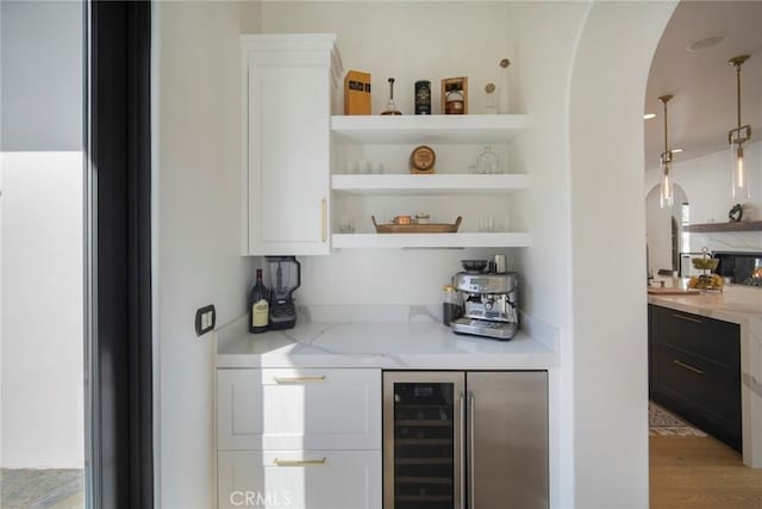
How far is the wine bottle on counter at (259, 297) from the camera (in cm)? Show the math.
Opposite edges: (259, 268), (259, 332)
Actual size ≈ 33.6 cm
Apparent size = 332 - 268 = 64 px
Focal length ≈ 350 px
Distance from the camera = focal length · actual size / apparent size = 350 · 33.6 / 64 = 183.8 cm
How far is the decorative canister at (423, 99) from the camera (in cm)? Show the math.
Opposite edges: (422, 80), (422, 114)
Actual size ≈ 18.3 cm
Apparent size = 114 - 80 = 34 px
Distance from the camera = focal length · actual size / apparent size = 350 · 18.3 / 34 = 188.4 cm
